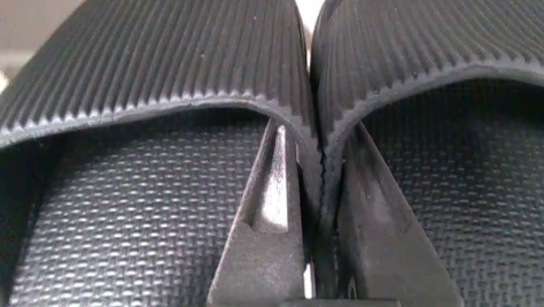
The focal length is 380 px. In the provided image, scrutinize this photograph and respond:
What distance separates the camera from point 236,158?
8.64 inches

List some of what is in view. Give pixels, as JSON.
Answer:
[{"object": "black slippers", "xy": [312, 82]}]

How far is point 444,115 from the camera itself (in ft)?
0.701

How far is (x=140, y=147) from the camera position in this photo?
0.224 m

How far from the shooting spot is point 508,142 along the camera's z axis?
0.209 meters
